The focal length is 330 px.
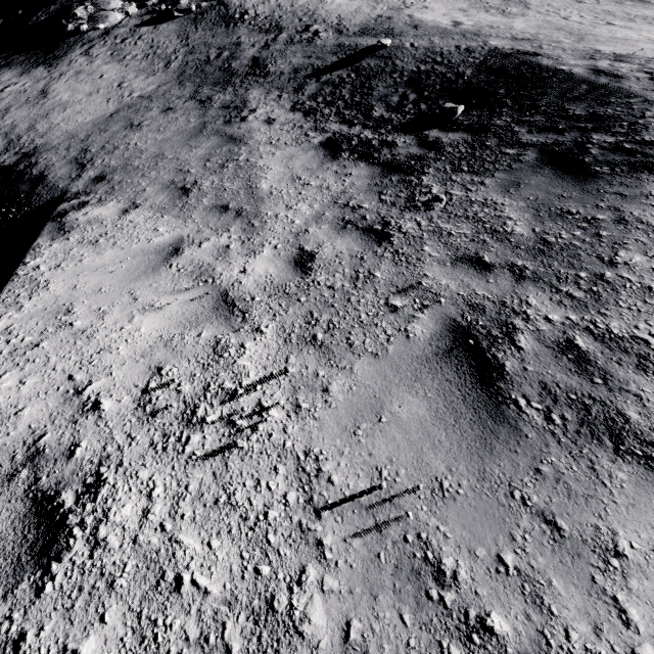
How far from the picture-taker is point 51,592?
172 cm

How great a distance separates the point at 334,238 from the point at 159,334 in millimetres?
2473

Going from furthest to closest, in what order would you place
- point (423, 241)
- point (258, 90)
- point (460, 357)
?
point (258, 90) > point (423, 241) > point (460, 357)

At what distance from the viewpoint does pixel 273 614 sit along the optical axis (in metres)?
1.66

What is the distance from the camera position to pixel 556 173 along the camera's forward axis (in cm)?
460

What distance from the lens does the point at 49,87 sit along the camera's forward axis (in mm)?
11945

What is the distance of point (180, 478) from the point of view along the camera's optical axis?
216 centimetres

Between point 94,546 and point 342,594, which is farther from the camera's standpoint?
point 94,546

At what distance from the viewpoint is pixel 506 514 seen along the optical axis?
6.07 feet

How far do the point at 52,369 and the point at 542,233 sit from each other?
16.9 ft

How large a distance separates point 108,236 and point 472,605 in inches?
240

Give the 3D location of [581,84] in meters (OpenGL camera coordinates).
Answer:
(5.19, 4.94, -6.66)

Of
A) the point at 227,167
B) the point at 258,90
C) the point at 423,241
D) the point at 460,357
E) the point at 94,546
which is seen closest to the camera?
the point at 94,546

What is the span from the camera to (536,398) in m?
2.33

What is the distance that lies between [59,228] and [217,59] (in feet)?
35.1

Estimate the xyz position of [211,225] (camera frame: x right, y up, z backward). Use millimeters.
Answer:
(-1854, 1625, -5227)

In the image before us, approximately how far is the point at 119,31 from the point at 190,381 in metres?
20.4

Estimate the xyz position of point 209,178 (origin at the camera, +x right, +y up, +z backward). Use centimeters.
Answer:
(-229, 291, -640)

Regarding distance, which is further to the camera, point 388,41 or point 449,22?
point 449,22

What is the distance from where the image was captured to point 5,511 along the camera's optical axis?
201cm

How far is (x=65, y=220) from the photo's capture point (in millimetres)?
5781

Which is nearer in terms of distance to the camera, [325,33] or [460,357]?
[460,357]

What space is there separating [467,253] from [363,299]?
1354 mm
